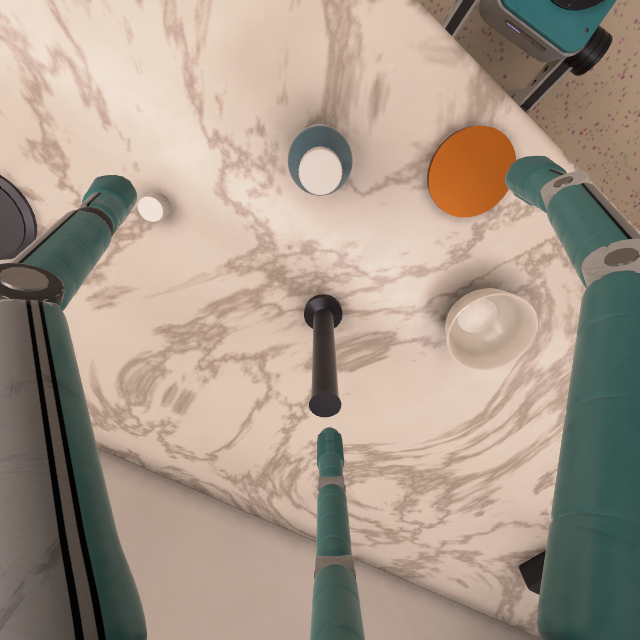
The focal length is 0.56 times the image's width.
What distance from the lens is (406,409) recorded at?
1.920 feet

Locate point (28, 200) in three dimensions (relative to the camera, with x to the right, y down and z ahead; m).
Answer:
(-0.342, -0.140, 0.432)

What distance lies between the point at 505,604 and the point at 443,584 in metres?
0.184

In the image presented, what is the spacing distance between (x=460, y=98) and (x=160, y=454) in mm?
671

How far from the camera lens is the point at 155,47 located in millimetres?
363

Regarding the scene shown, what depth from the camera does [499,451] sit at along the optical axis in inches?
24.82

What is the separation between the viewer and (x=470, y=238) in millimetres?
455

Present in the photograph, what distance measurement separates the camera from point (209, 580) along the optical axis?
57.5cm

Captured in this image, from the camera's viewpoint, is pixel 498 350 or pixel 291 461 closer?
pixel 498 350

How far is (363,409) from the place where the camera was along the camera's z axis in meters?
0.585

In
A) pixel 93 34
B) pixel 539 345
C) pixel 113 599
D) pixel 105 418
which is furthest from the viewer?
pixel 105 418

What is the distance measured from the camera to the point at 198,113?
390 millimetres

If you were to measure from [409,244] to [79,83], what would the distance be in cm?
39.5

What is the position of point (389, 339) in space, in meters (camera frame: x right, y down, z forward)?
(0.099, 0.028, 0.523)

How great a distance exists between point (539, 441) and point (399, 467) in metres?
0.237

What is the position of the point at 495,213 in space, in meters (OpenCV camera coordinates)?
(0.210, -0.127, 0.440)

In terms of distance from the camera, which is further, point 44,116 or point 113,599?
point 44,116

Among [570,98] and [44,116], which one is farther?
[570,98]

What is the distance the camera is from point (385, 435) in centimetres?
61.2

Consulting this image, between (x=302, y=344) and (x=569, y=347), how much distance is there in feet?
1.261

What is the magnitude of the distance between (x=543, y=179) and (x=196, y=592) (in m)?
0.677

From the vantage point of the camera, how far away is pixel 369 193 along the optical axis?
429mm

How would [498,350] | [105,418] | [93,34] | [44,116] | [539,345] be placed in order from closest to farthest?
[93,34]
[44,116]
[498,350]
[539,345]
[105,418]
